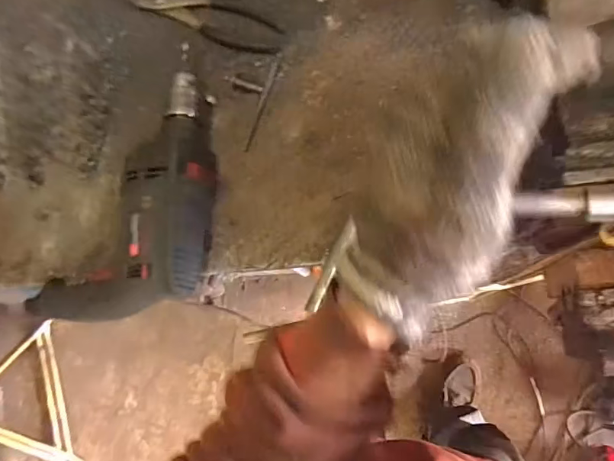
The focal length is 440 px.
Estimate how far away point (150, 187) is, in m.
0.458
